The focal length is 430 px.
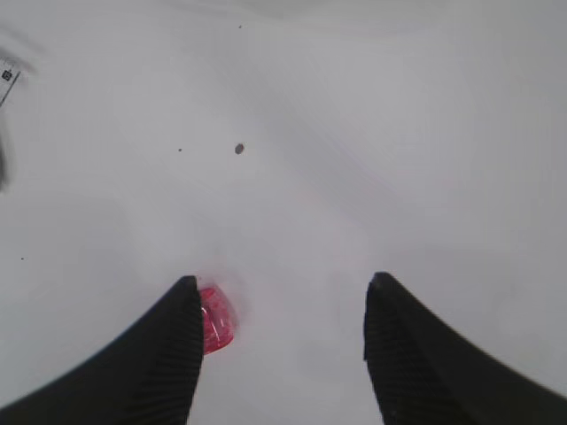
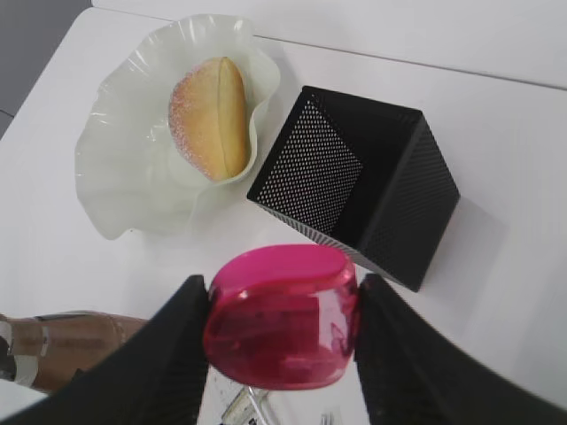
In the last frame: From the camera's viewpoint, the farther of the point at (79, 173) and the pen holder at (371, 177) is the point at (79, 173).
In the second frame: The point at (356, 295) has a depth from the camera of 10.5 centimetres.
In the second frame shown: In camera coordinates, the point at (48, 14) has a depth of 104.0 centimetres.
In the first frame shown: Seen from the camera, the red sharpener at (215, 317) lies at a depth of 27.5 centimetres.
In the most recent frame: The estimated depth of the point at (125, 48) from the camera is 56.4 centimetres.
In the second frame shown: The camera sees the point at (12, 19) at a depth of 99.0 centimetres.
